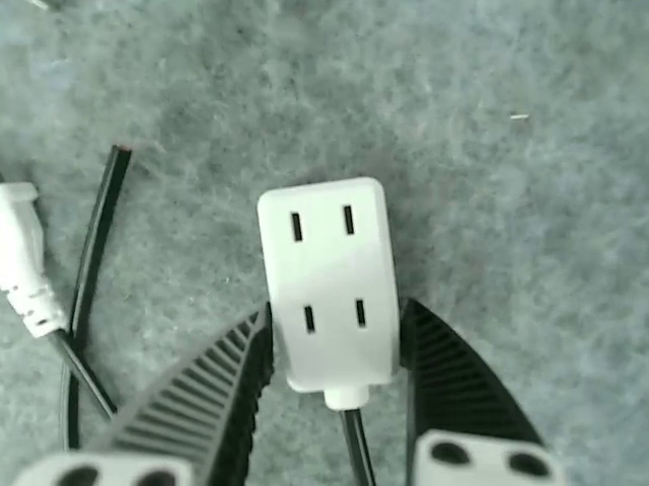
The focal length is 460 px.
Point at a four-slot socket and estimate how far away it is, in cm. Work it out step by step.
Position in the image: (325, 254)
Opposite edges: (272, 305), (395, 288)
Span in the image = √((395 - 272)² + (305 - 288)²) = 124 px
True span ≈ 2.9 cm
Depth = focal length · true span / span in the image = 460 · 2.9 / 124 = 10.8 cm
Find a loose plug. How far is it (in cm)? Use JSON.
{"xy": [20, 254], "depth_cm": 12.6}
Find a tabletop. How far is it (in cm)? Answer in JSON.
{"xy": [507, 152], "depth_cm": 12.2}
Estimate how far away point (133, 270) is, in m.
0.128
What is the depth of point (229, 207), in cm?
12.5
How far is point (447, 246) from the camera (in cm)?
12.7
